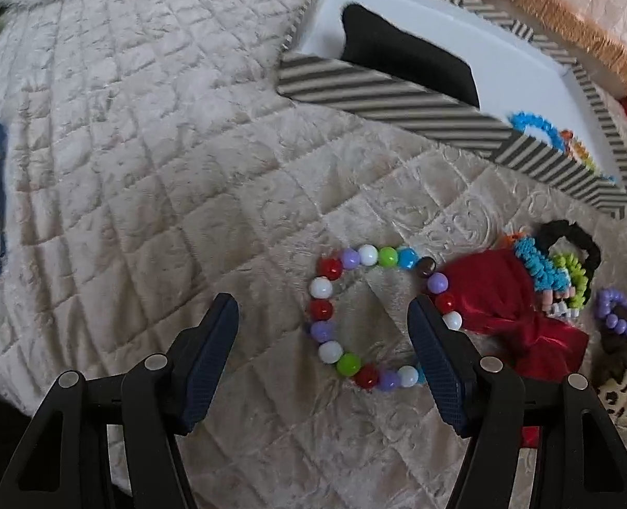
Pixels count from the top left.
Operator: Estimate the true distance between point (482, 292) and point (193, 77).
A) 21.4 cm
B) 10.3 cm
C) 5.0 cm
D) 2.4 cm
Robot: A
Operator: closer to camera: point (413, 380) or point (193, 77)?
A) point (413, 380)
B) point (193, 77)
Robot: A
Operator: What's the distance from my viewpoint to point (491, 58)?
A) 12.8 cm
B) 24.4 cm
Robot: B
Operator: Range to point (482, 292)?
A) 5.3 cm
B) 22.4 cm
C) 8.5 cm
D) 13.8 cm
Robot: D
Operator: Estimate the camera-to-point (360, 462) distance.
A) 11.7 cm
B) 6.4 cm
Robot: A
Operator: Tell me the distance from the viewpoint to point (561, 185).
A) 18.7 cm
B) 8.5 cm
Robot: A
